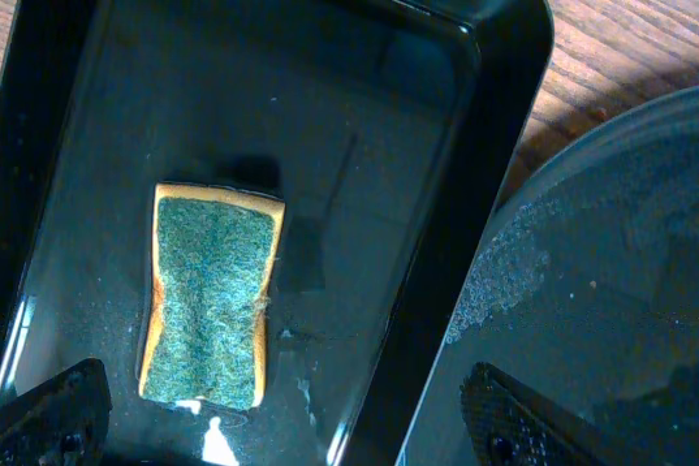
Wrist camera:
What lateral offset do the fingertips have to make up to be aligned with the sponge at pixel [215, 223] in centimeters? No need to be exact. Say it as you would aloud.
three centimetres left

would 5 centimetres of forward travel leave the gripper short of the sponge at pixel [215, 223]
True or false?
true

Distance from the end of the fingers to the wet rectangular tray at pixel [342, 106], please. In centimeters, please. No need to be exact. Say it as you would aloud.
fourteen centimetres

